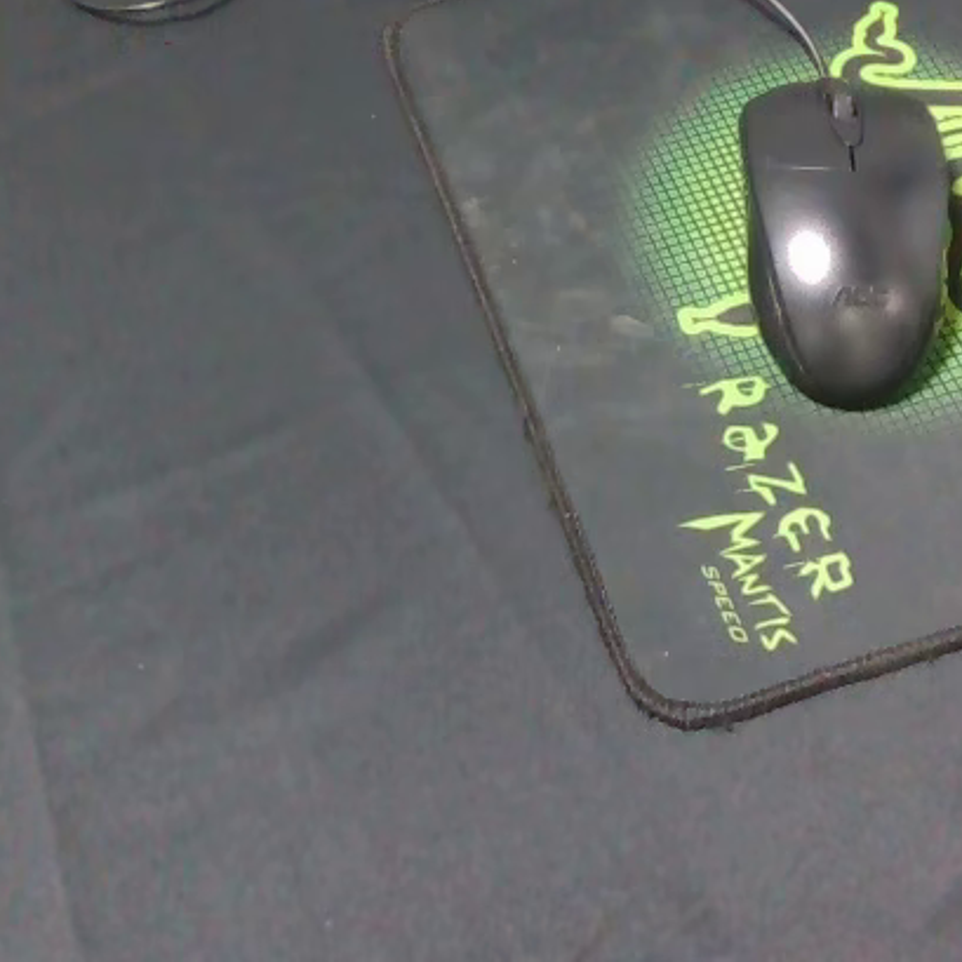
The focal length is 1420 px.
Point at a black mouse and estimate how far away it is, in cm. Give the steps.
Location: (847, 175)
Endpoints: (749, 249), (946, 239)
Span in pixels = sqrt((946 - 749)**2 + (249 - 239)**2) = 197 px
Physical span ~ 5.3 cm
Depth = focal length * physical span / span in pixels = 1420 * 5.3 / 197 = 38.2 cm
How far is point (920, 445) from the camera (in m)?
0.40
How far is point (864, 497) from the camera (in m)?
0.39
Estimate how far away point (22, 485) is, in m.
0.41
